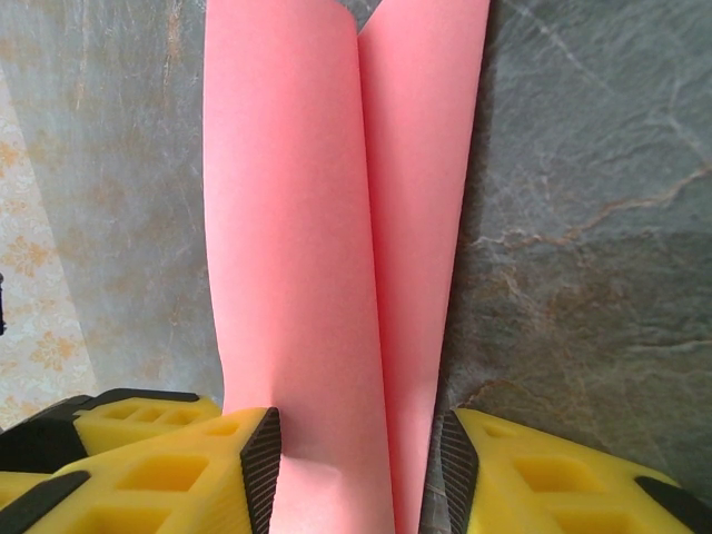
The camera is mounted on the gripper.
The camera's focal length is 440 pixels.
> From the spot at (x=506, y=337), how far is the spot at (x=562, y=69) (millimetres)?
45
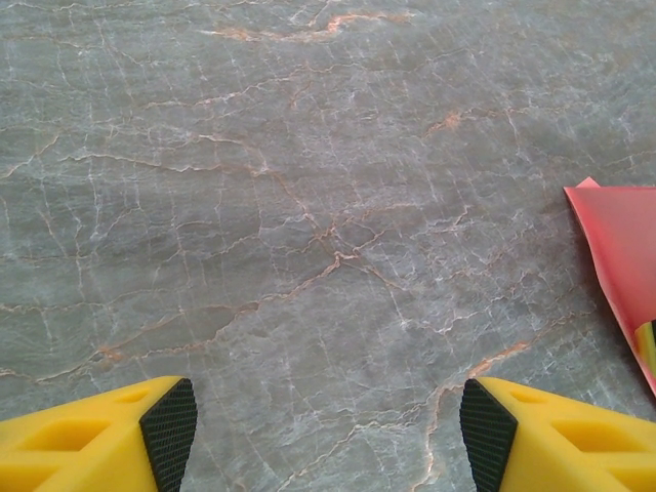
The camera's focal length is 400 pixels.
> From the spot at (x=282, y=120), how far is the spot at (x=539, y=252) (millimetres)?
202
